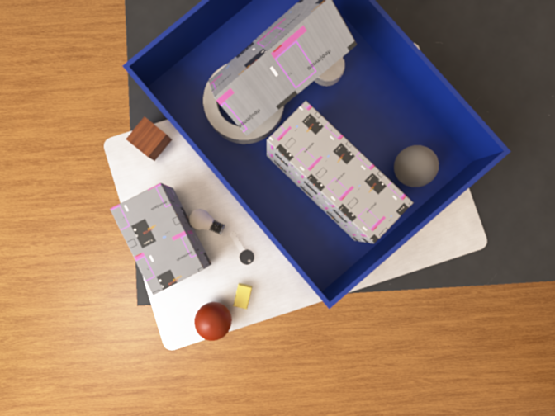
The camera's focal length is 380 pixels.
the depth at the ball at (212, 321), in cm? Return JSON. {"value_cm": 48.4}
Compute the depth of the key at (244, 252) in camera coordinates. [cm] Return JSON. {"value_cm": 53.6}
Checking: how far is the block at (149, 139) from my camera right now, in cm? Return JSON. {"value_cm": 51.2}
Is the separation between the spot at (373, 9) and the camera under 70 centimetres? Return JSON. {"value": true}
For the spot at (116, 36) and the spot at (328, 244), whose distance to the camera is larger? Return JSON. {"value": "spot at (116, 36)"}
Does the gap between the lens and the spot at (305, 16) exceed 77 centimetres? Return JSON. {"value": false}
depth of the spot at (281, 59)
[cm] Return JSON. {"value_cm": 41.9}
